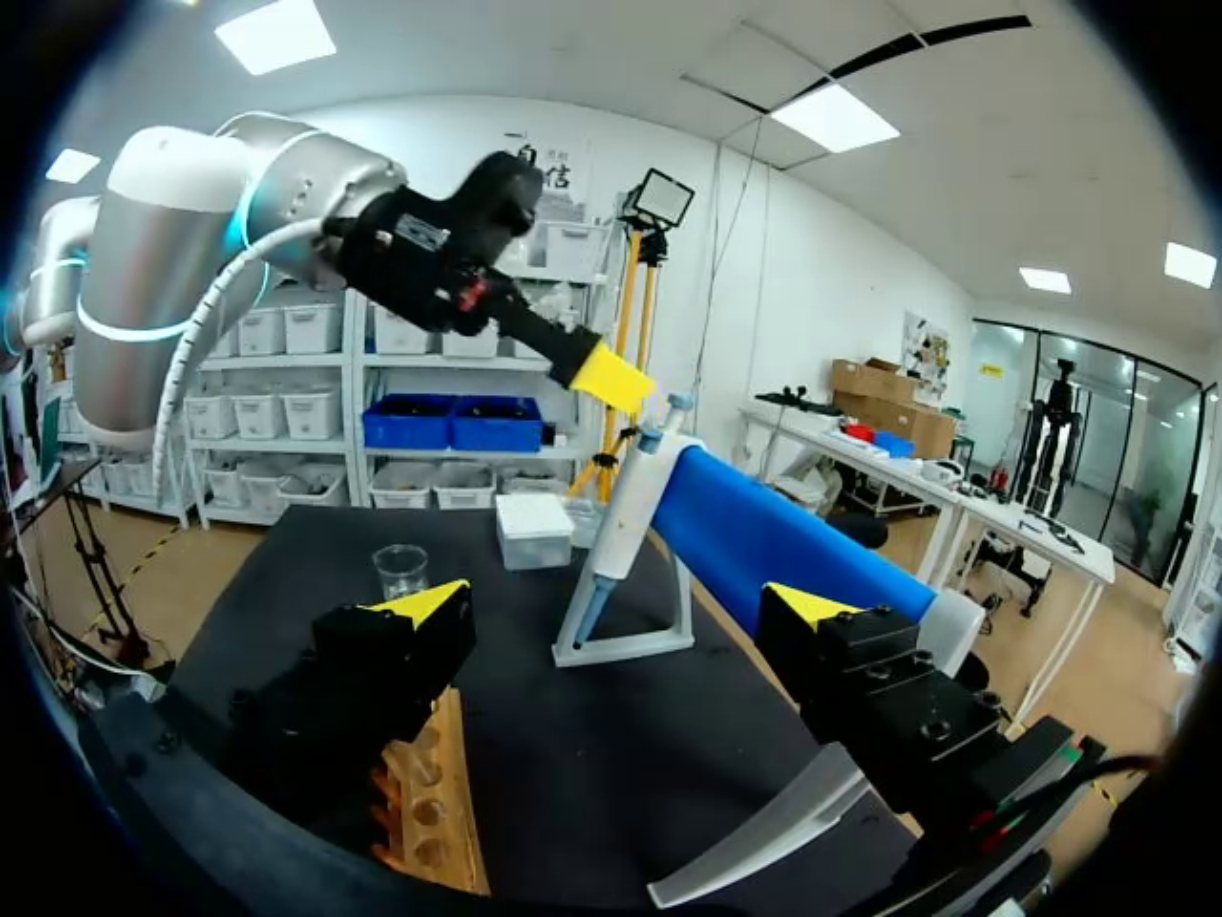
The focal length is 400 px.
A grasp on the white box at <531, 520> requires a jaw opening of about 4.3 in.
